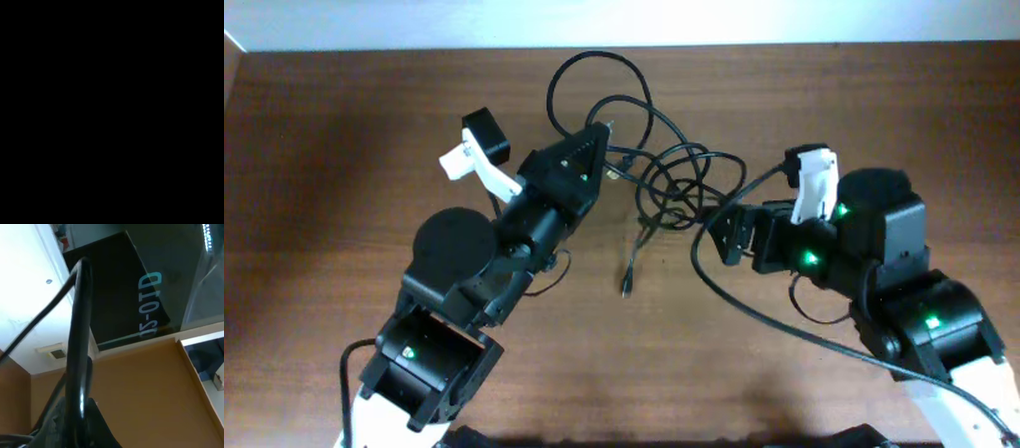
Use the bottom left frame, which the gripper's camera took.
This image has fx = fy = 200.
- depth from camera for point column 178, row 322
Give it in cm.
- Roughly 108.4 centimeters from the viewpoint.
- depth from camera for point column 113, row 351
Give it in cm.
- Roughly 110.3 centimeters from the viewpoint.
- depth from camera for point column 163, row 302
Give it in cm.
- Roughly 92.9 centimeters from the viewpoint.
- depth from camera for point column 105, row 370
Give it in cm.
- Roughly 104.2 centimeters from the viewpoint.
